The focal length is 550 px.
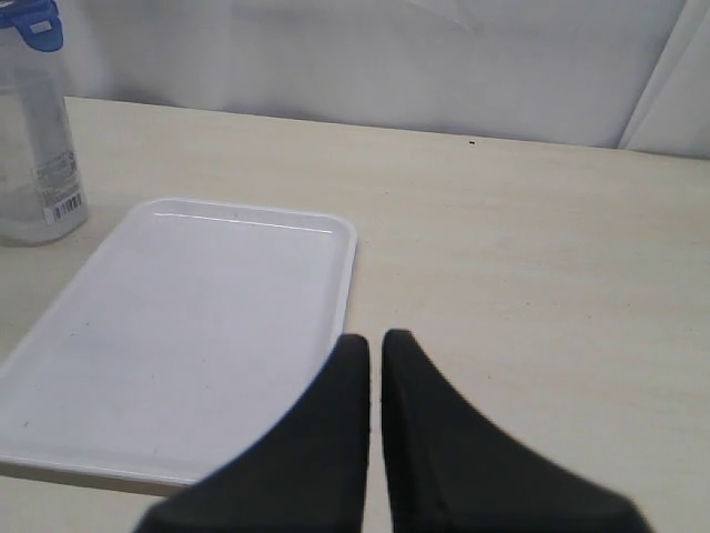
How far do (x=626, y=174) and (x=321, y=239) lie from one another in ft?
1.195

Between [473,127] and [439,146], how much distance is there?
0.206 ft

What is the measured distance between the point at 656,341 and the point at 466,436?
1.242 ft

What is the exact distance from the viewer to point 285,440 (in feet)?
0.240

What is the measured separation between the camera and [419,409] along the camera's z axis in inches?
3.22

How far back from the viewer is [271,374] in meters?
0.335

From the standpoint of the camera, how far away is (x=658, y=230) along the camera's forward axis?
1.691 feet

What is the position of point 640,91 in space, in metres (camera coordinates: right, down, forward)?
(0.326, -0.174, 0.628)

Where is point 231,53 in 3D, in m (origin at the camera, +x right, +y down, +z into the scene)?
(-0.143, -0.223, 0.644)

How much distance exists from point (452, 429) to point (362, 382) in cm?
2.1

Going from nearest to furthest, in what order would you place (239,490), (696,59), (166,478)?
(239,490) → (166,478) → (696,59)

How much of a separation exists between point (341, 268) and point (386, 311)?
2.13 inches

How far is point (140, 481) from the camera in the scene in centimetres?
27.0

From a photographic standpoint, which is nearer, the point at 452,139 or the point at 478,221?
the point at 478,221

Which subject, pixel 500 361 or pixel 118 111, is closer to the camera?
pixel 500 361

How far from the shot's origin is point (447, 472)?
6.3cm

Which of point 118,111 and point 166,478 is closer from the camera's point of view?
point 166,478

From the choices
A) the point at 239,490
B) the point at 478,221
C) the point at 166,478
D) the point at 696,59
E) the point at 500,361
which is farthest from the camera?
the point at 696,59

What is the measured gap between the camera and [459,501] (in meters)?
0.055

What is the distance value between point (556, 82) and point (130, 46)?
19.58 inches

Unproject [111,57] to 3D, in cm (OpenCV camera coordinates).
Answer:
(-28.9, -22.3, 65.9)

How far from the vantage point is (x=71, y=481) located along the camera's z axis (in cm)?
27.0

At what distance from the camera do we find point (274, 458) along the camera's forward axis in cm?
6.8
